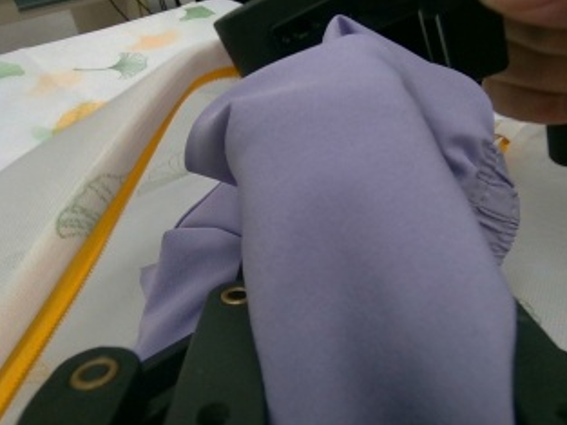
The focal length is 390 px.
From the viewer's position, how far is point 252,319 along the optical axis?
2.72 inches

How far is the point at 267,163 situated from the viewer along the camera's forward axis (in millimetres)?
73

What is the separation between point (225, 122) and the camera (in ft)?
0.270

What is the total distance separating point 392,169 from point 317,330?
1.18 inches

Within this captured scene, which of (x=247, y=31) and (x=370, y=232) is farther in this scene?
(x=247, y=31)

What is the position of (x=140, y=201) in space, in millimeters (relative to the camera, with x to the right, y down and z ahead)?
(-83, -6, 232)

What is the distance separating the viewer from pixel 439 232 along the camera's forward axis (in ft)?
0.209

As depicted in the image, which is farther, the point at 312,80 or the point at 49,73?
the point at 49,73

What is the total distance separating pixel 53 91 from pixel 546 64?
336mm

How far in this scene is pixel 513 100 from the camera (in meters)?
0.145

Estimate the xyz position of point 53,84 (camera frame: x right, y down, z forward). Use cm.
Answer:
(-18.8, -10.5, 32.7)

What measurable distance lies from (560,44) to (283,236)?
115mm

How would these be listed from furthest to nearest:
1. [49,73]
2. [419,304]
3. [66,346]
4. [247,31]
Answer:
1. [49,73]
2. [66,346]
3. [247,31]
4. [419,304]

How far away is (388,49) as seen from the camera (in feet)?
0.283

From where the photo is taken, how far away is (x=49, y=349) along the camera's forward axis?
0.552 feet

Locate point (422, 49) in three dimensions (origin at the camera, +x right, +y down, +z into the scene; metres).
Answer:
(0.045, -0.053, 0.125)

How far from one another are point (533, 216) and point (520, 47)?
12.7 centimetres

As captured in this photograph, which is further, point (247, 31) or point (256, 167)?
point (247, 31)

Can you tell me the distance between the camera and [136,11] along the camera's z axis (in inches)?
56.09

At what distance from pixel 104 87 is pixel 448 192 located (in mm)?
326

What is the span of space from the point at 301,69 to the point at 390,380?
6.2 centimetres

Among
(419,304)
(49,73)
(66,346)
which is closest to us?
(419,304)

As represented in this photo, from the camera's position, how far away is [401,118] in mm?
72
